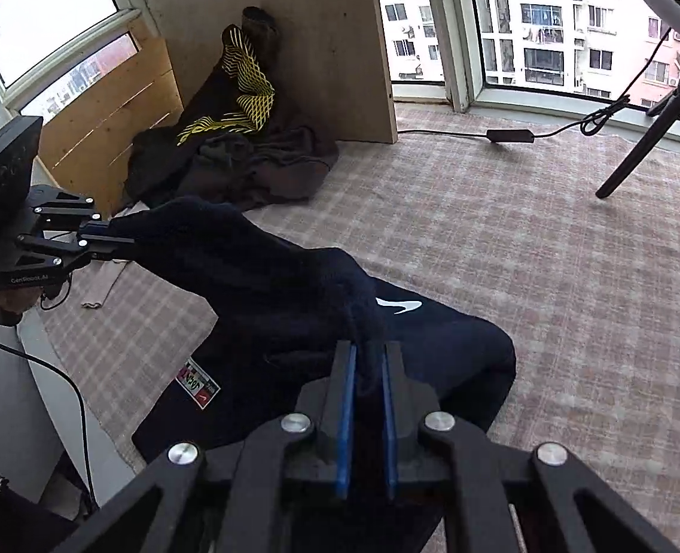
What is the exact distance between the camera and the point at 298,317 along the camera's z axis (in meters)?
0.210

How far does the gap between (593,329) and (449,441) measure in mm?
277

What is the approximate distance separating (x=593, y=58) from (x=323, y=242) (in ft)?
1.621

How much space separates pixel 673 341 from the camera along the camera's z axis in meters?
0.222

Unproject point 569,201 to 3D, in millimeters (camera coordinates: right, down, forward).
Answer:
(262, -83, 356)

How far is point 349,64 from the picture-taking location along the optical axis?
1.568 ft

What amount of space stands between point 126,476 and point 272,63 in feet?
2.083

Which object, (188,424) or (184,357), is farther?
(184,357)

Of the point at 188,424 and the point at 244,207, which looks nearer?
the point at 188,424

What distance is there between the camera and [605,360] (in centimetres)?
24.4

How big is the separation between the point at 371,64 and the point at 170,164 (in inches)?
13.97

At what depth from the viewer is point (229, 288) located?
231 mm

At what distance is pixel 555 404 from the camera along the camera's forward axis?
0.240 m

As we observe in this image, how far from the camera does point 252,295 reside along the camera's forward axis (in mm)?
226

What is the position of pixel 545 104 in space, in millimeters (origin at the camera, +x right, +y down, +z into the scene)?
(318, -266, 464)

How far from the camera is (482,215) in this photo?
0.385 m

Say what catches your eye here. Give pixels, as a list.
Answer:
- navy sweatshirt [259,269]

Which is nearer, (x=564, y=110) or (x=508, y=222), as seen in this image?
(x=508, y=222)
